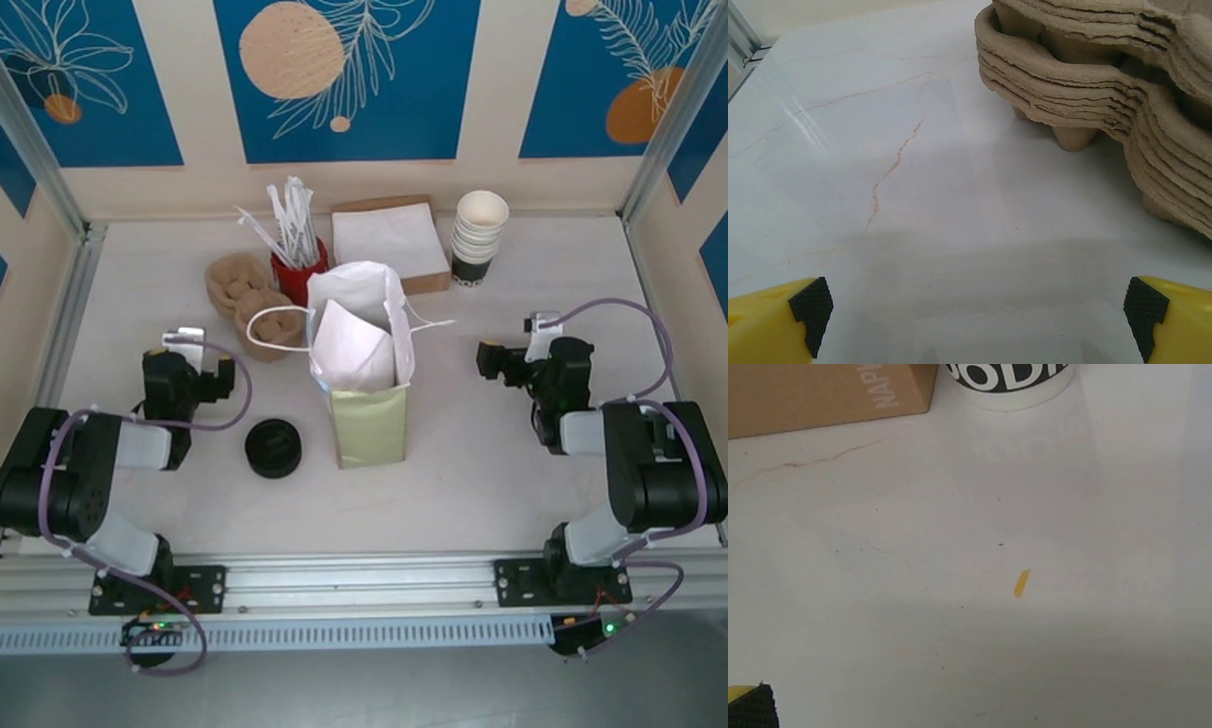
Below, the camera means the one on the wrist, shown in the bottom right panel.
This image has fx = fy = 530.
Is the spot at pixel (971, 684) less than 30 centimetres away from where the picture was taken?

Yep

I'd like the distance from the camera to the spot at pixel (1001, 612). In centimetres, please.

18.4 centimetres

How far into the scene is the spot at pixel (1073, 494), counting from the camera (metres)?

0.208 metres

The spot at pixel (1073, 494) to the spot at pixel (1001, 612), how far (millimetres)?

59 millimetres

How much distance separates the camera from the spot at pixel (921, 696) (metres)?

0.173 metres

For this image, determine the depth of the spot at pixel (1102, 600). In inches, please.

6.9 inches

